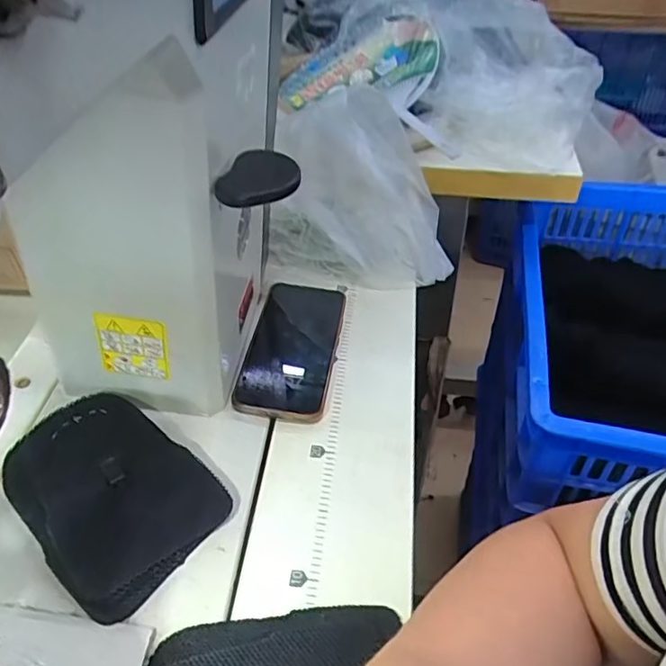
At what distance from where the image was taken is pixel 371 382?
1.622 feet

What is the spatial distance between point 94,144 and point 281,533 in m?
0.275

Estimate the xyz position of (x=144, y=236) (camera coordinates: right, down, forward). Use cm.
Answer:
(-11.3, -5.8, 34.3)

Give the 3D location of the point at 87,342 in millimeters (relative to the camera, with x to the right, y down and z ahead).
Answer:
(-175, 7, 407)

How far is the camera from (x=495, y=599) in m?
0.276

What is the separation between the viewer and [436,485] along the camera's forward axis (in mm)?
1272

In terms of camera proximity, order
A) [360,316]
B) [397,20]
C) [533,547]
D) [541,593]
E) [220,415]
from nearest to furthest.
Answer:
[541,593] < [533,547] < [220,415] < [360,316] < [397,20]

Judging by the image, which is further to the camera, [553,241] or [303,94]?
[553,241]

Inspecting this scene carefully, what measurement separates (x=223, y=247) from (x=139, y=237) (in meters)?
0.207

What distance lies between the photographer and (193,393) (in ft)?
1.450

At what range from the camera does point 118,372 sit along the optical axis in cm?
42.5

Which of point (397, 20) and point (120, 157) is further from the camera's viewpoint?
point (397, 20)

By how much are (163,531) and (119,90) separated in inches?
10.39

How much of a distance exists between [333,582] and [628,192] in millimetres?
718

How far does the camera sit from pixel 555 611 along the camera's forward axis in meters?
0.274

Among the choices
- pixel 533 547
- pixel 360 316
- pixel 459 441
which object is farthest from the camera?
pixel 459 441

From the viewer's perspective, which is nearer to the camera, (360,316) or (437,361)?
(360,316)

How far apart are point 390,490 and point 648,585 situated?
0.645 ft

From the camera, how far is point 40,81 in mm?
289

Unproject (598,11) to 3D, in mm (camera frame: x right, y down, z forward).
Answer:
(676, -821, 1460)

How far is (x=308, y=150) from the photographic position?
576 mm

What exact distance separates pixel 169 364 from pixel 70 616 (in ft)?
0.554

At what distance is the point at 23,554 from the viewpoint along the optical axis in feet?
1.203
